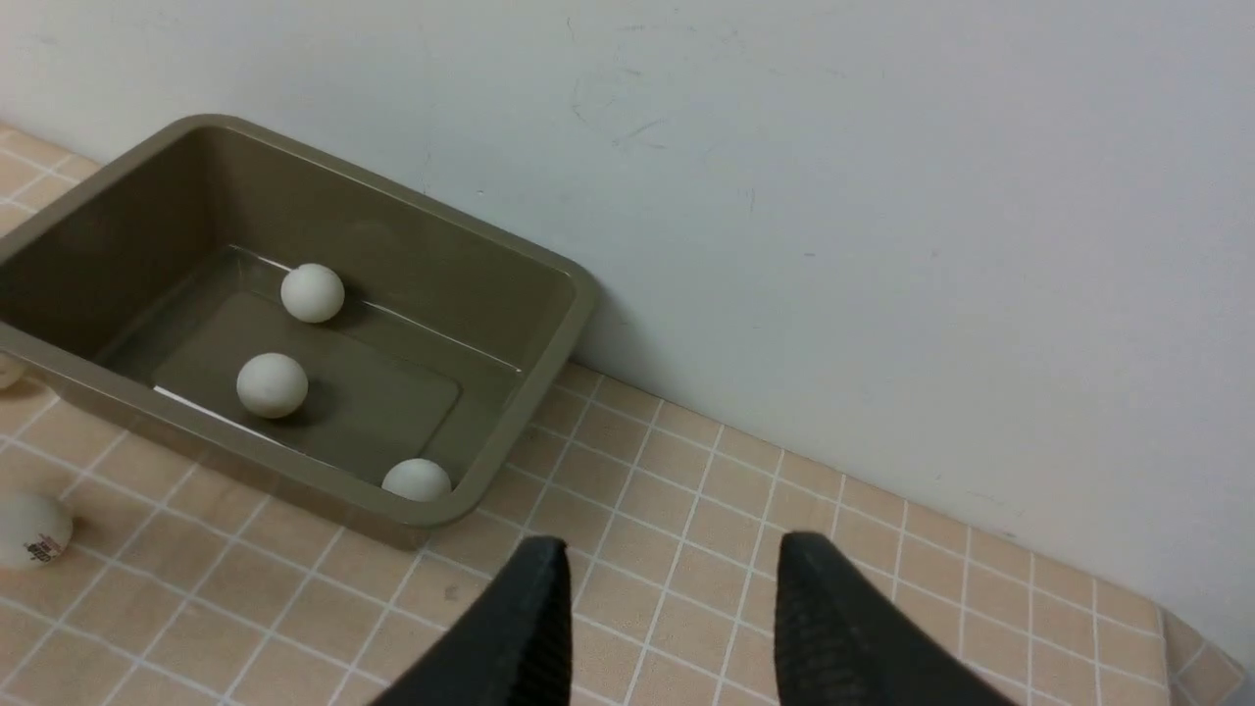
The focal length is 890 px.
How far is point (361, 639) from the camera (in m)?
0.490
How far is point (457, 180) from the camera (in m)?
0.592
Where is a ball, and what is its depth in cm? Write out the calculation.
Position in the image: (272, 383)
Edge pixels: (272, 353), (272, 418)
Size in pixels = 418 − 353 = 65 px
Physical size ≈ 4.0 cm
Distance = focal length × physical size / size in pixels = 890 × 4.0 / 65 = 54.8 cm
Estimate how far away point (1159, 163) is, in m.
0.445
